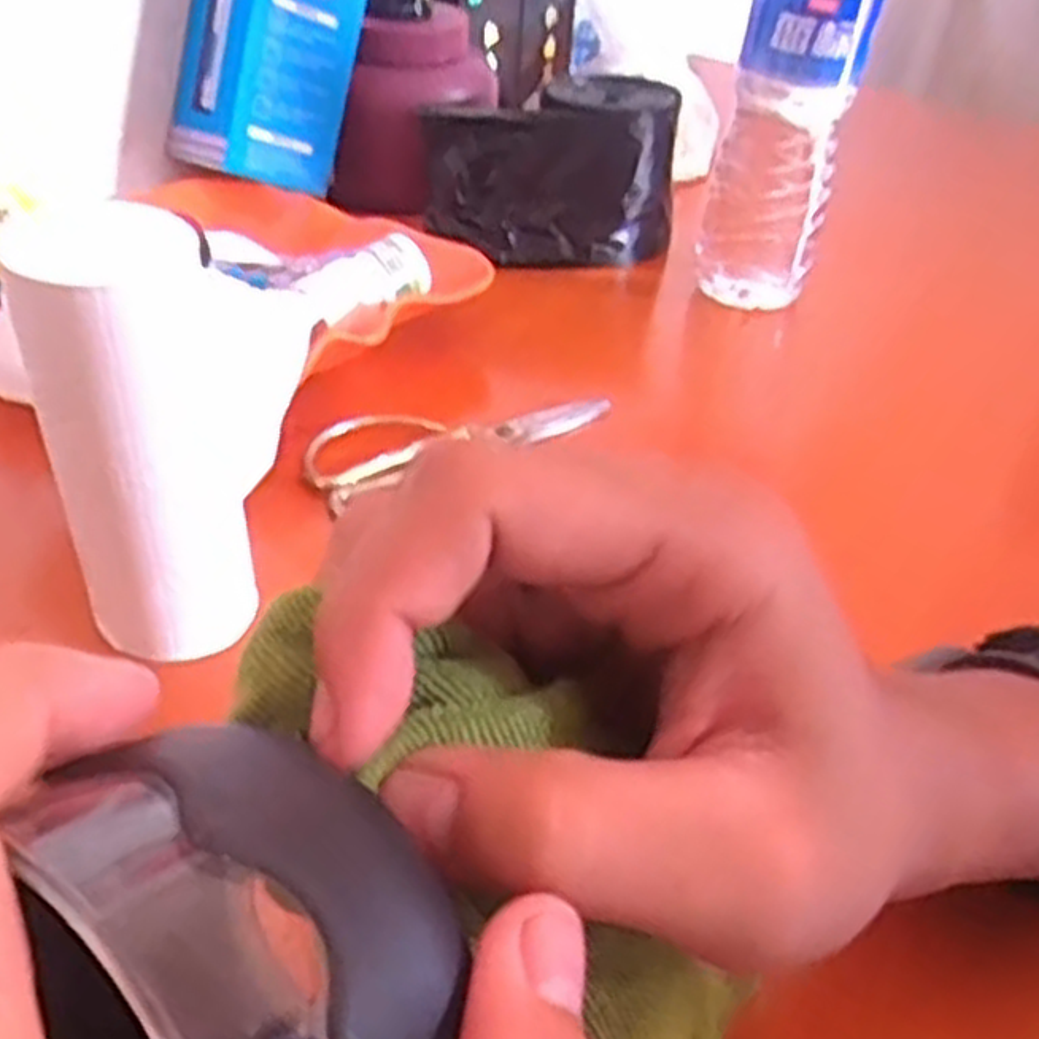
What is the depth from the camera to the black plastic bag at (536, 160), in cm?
64.3
